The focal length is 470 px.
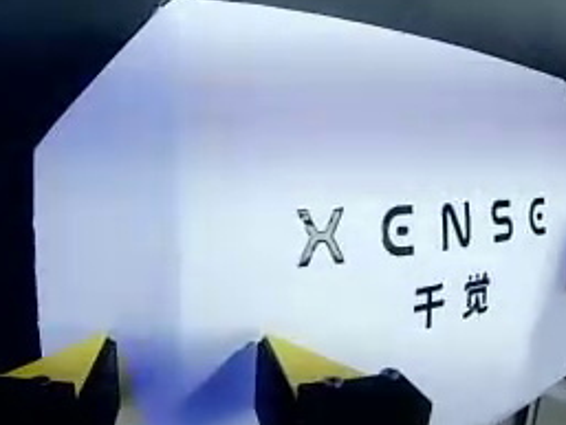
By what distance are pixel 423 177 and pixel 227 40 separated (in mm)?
75

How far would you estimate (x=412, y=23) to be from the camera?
0.640 feet

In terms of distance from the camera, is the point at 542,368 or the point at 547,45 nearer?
the point at 542,368

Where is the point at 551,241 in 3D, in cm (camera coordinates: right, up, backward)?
(12.3, -1.5, -18.6)

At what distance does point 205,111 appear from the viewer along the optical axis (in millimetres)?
111

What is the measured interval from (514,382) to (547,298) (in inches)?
1.56

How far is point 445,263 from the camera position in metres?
0.15

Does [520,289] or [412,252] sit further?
[520,289]

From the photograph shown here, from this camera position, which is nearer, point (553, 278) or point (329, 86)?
point (329, 86)

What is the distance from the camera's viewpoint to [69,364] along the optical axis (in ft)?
0.28

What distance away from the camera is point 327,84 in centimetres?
12.7

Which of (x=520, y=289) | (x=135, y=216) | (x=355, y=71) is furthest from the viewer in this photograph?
(x=520, y=289)

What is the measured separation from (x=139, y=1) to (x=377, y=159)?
0.09m

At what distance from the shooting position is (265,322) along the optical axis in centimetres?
12.1

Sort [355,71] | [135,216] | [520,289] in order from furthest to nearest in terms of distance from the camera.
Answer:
1. [520,289]
2. [355,71]
3. [135,216]

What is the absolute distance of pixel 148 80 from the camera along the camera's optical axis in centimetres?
10.8

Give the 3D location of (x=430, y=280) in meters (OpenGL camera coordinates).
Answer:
(0.050, -0.023, -0.149)

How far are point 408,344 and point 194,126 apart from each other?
0.10m

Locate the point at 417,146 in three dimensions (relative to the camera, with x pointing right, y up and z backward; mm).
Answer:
(43, 20, -144)

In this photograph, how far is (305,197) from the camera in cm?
12.4

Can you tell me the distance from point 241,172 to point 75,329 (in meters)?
0.06

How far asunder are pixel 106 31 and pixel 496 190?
0.494 feet

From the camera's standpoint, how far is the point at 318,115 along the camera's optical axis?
126mm
